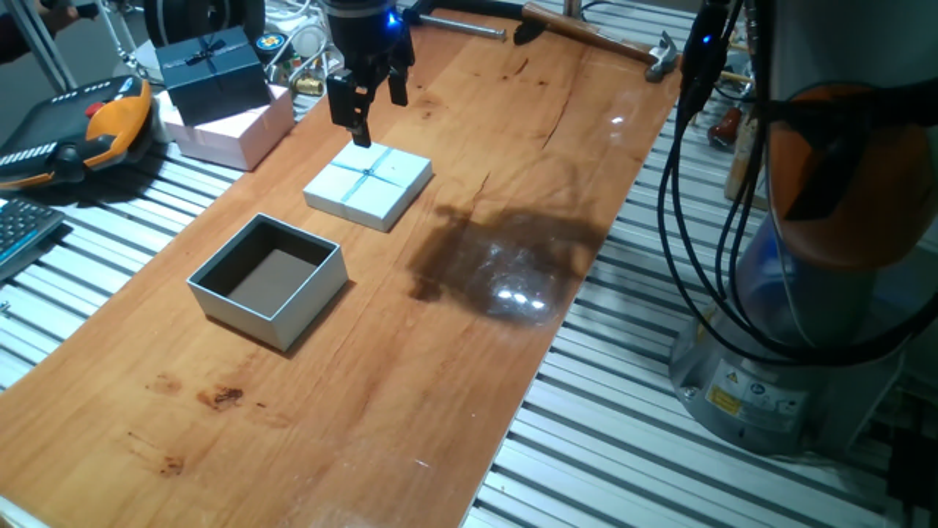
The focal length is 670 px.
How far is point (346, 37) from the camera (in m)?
0.721
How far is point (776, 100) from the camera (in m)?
0.502
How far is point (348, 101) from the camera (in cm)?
74.3
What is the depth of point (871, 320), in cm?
65.6
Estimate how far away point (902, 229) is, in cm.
48.7
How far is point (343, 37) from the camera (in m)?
0.723
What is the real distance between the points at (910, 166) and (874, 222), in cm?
4.4
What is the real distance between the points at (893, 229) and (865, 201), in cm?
3.0
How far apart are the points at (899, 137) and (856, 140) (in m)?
0.026
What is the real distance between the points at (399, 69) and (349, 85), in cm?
9.6
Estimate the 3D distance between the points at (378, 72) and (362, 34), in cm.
5.9
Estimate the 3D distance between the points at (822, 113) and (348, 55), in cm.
47.8
